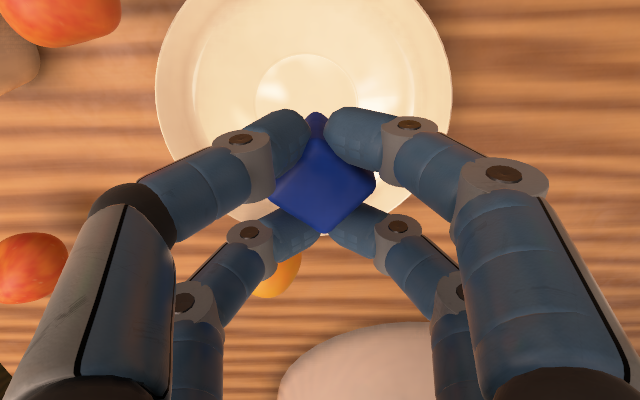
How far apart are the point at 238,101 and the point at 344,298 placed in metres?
0.384

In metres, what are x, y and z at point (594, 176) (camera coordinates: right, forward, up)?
(0.382, 0.513, 0.033)

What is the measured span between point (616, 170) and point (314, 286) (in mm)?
475

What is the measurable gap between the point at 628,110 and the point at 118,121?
0.641m

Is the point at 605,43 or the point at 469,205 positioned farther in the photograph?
the point at 605,43

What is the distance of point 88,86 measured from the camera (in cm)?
44.3

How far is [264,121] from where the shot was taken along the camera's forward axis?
0.111 m

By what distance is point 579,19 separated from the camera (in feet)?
1.326

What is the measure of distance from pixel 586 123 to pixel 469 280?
1.726ft

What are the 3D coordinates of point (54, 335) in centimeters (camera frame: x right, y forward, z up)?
(-3.5, 4.9, -1.8)

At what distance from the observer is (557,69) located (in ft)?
1.422

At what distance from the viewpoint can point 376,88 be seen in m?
0.432

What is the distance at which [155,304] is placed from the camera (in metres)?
0.059

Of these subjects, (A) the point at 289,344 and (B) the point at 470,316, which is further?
(A) the point at 289,344

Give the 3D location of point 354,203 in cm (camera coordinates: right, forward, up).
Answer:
(1.2, 12.9, -0.1)

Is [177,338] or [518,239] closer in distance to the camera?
[518,239]

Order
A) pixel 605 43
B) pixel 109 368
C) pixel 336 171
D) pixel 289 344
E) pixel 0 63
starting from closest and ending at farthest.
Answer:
pixel 109 368 → pixel 336 171 → pixel 0 63 → pixel 605 43 → pixel 289 344

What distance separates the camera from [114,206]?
0.075 meters

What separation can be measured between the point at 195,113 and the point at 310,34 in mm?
162

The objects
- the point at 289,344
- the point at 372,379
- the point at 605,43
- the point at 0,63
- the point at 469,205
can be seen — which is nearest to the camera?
the point at 469,205

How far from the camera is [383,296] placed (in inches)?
25.42

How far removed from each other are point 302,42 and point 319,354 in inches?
21.66

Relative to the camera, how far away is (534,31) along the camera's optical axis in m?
0.411
